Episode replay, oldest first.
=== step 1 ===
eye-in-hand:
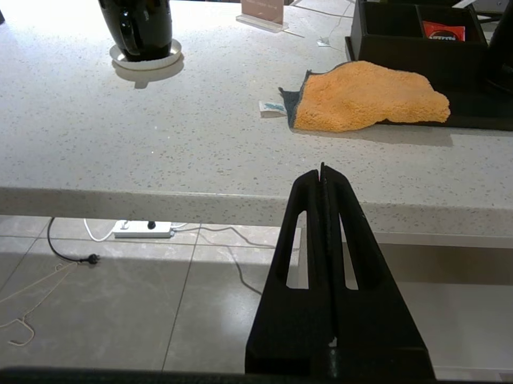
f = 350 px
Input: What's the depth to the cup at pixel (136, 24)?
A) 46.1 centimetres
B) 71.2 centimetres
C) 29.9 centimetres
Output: A
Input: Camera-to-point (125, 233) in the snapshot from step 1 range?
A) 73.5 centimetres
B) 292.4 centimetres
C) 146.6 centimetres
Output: C
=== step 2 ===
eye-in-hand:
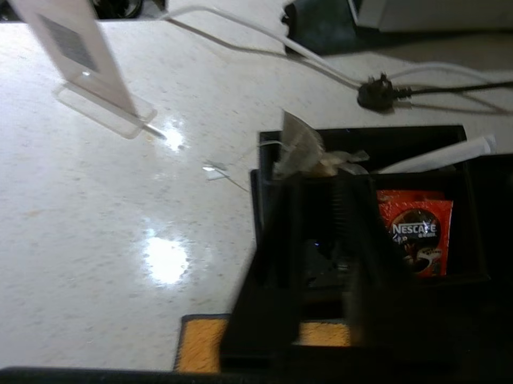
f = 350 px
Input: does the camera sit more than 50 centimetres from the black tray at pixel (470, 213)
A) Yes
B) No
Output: B
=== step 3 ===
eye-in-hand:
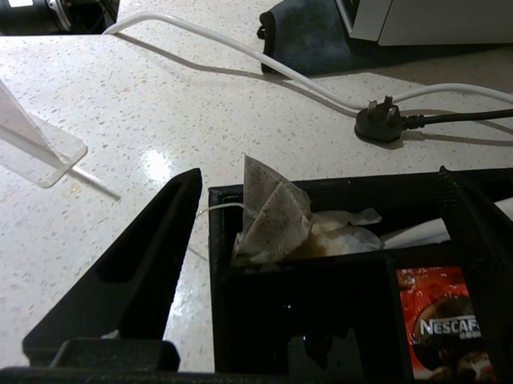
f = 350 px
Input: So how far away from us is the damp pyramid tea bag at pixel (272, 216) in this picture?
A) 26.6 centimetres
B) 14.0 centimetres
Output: B
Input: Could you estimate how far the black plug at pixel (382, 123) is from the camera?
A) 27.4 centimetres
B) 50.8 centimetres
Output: A
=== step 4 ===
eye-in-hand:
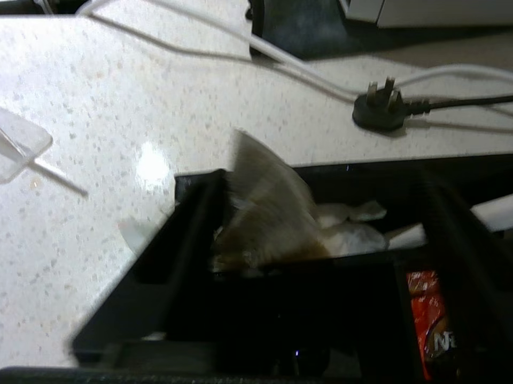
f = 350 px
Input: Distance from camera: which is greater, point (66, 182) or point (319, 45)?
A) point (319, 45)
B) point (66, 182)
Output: A
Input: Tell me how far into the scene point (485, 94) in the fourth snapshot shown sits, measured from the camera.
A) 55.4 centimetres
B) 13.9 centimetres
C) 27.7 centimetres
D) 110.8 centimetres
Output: C
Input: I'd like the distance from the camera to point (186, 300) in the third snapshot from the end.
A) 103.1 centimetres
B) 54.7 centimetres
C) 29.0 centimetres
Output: C
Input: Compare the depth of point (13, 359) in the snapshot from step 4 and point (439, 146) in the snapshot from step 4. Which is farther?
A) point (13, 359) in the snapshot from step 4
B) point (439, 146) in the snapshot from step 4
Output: B
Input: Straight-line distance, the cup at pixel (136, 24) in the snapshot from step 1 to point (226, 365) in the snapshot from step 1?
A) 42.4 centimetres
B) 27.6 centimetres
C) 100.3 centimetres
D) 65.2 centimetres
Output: C
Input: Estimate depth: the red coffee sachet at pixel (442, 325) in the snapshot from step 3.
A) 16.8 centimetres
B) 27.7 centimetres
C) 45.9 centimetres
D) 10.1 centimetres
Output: A
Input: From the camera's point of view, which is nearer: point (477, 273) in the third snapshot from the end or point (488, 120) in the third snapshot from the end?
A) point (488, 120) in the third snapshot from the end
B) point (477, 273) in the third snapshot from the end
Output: B
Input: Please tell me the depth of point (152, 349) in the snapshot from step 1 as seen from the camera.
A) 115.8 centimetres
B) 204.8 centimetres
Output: A
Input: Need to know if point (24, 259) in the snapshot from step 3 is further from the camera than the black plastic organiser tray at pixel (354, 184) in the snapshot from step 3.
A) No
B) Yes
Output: B
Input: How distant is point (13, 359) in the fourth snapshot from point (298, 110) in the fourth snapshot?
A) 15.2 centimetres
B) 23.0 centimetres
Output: B
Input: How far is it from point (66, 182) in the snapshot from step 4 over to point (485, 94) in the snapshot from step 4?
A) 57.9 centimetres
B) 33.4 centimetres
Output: B
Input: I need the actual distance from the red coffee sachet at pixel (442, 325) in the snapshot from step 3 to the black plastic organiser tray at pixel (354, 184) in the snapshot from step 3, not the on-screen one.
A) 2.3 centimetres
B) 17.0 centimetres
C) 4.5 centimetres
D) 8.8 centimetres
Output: D
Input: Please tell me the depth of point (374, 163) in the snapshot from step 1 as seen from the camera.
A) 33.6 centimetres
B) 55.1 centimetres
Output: A
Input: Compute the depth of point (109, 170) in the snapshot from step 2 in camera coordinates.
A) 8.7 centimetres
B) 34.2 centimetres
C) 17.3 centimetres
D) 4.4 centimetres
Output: B
